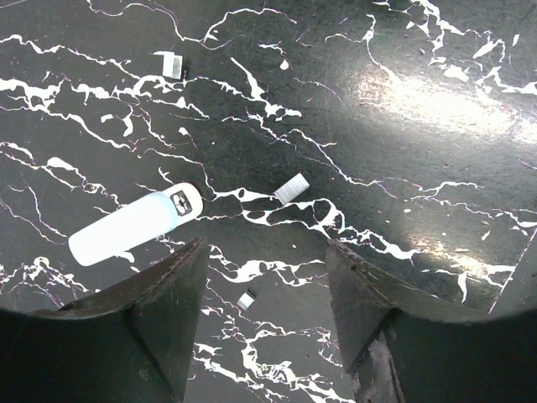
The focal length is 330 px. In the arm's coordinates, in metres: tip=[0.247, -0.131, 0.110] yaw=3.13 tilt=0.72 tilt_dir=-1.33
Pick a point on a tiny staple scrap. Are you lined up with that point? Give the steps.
Tiny staple scrap: at (295, 186)
Going straight down, the gripper lands at: (296, 207)
Gap right in the image ≈ -0.001 m
Gap up in the image ≈ 0.016 m
Image right, in the arm's axes = (cos(yaw), sin(yaw)) = (cos(3.13), sin(3.13)) = (-1.000, 0.012)
Image up, in the arm's axes = (-sin(yaw), cos(yaw)) = (-0.012, -1.000)
Move = gap right × image right + gap up × image up = -0.001 × (-1.000, 0.012) + 0.016 × (-0.012, -1.000) = (0.001, -0.016) m
Target = tip + move = (0.247, -0.131) + (0.001, -0.016) = (0.248, -0.147) m
Length of the move = √(0.001² + (-0.016)²) = 0.016 m
Lined up (within 0.02 m)? 0.016 < 0.02, so yes
